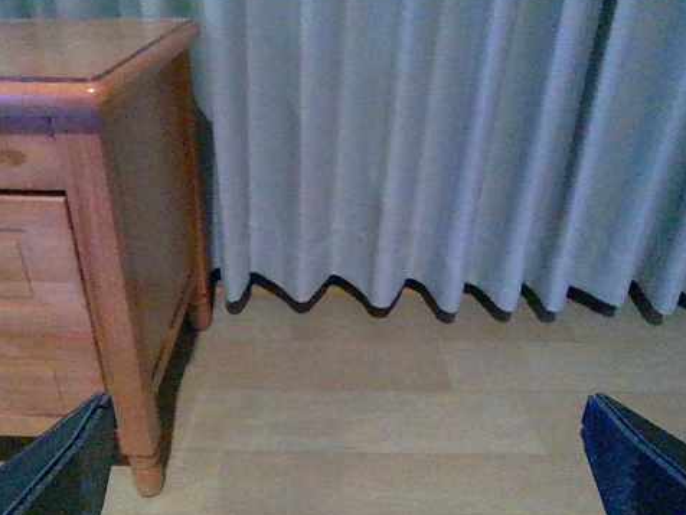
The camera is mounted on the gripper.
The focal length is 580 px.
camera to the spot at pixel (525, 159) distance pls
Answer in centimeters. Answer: Approximately 95.3 cm.
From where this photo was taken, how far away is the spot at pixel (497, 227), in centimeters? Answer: It's about 103.4 cm away.
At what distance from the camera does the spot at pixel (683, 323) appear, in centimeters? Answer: Maybe 109.5 cm.
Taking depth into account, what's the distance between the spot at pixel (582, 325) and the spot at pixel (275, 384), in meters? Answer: Straight line: 0.578 m.
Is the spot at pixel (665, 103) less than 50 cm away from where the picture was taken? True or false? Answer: false
